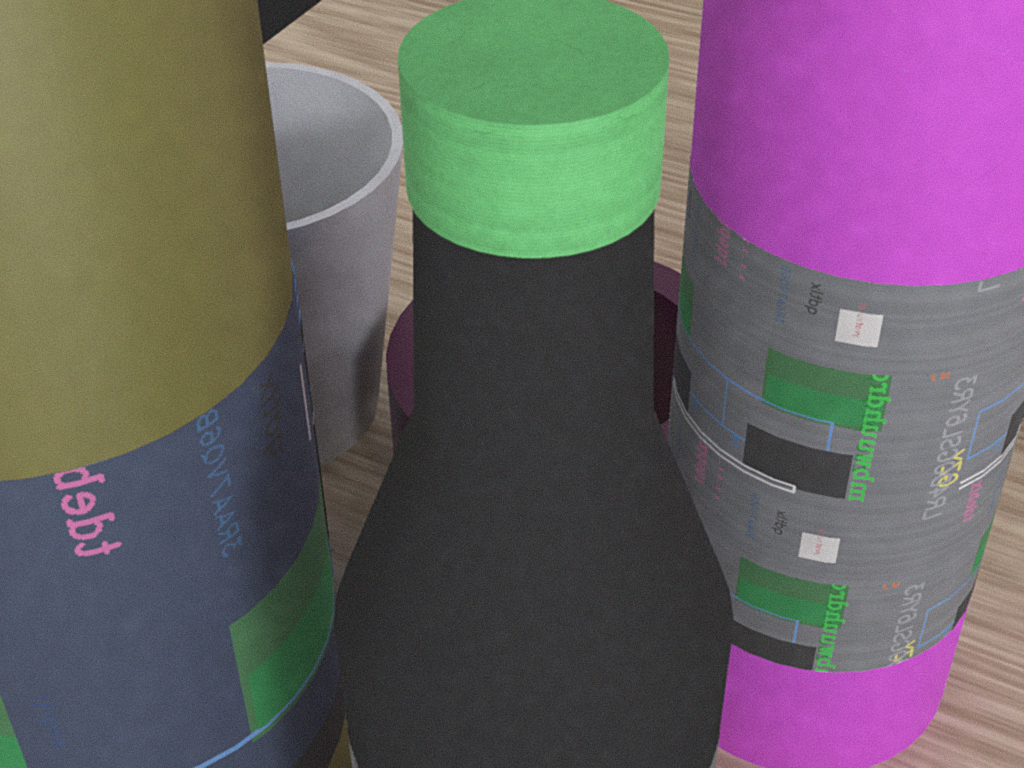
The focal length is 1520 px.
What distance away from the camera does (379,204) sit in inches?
15.80

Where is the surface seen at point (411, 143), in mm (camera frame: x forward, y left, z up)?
(168, 11, 27)

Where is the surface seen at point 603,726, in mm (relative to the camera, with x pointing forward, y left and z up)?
(206, -12, -46)

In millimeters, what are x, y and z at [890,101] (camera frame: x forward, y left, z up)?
(249, -62, 46)

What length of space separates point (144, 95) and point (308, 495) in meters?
0.101

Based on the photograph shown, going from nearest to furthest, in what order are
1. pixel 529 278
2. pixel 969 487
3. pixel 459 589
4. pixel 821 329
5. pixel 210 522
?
pixel 529 278 → pixel 459 589 → pixel 210 522 → pixel 821 329 → pixel 969 487

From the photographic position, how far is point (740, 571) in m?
0.334

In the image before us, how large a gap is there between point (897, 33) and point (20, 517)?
0.159 meters

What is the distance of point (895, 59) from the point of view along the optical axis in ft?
0.811

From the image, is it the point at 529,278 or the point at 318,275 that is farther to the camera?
the point at 318,275

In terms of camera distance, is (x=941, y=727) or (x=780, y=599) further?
(x=941, y=727)

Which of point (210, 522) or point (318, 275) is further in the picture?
point (318, 275)

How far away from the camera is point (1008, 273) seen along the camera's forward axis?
0.275 meters

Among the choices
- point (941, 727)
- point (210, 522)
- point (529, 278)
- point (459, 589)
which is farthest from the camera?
point (941, 727)

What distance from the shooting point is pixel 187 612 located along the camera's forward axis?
262 millimetres

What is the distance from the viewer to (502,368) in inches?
7.06

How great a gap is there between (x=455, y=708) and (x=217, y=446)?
67mm

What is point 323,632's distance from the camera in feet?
1.008

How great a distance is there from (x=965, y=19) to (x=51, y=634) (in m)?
0.180

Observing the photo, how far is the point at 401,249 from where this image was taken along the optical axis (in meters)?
0.535

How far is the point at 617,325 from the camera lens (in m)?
0.179

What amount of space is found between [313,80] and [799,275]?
0.208 m

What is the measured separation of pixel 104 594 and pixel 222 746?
2.07 inches
